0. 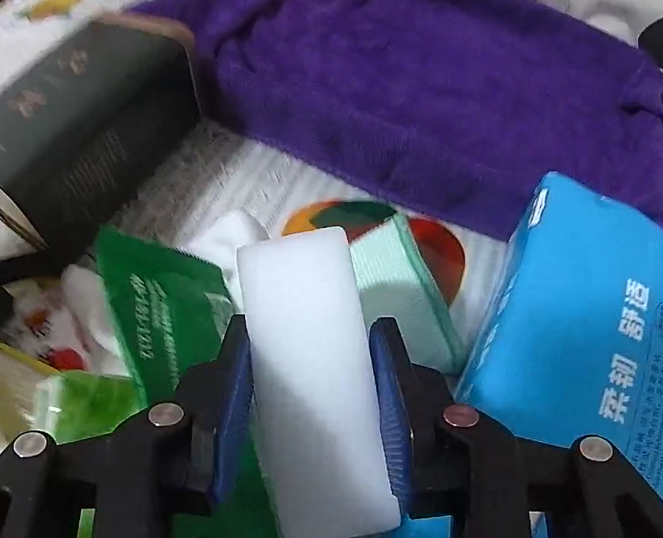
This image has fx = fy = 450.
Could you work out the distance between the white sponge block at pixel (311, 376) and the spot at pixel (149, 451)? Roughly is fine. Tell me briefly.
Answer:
It comes to 51 mm.
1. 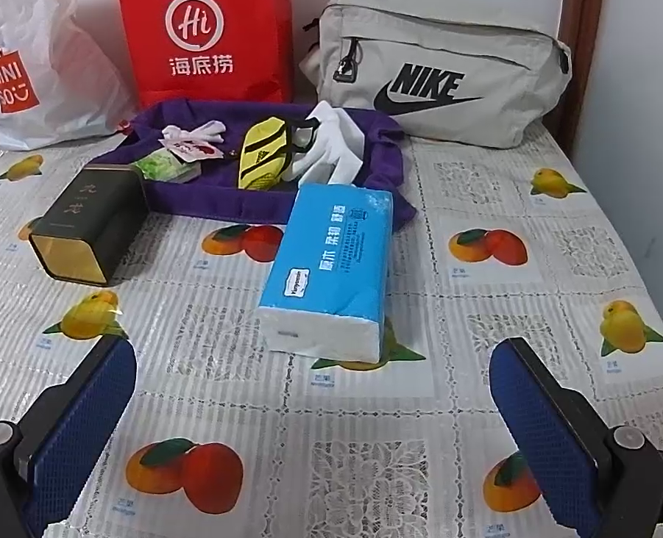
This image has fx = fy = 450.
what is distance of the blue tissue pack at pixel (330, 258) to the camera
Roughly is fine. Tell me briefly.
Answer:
Maybe 351 mm.
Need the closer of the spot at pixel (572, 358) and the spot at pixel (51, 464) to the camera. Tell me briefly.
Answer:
The spot at pixel (51, 464) is closer to the camera.
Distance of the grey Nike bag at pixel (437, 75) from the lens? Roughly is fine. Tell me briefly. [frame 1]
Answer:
It's about 542 mm away.
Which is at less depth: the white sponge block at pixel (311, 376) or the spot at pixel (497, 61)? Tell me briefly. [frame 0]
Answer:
The closer one is the white sponge block at pixel (311, 376).
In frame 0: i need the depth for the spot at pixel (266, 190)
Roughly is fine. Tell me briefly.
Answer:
It's roughly 220 mm from the lens.
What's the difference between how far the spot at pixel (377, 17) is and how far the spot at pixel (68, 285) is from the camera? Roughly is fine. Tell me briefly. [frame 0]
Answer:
That's about 139 mm.
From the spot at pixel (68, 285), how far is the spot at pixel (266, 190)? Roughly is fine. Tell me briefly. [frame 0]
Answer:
Approximately 106 mm.
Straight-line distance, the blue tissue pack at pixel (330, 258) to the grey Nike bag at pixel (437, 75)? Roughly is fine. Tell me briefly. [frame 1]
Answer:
Close to 339 mm.
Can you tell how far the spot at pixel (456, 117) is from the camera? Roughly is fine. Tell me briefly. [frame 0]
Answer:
I'd estimate 247 mm.
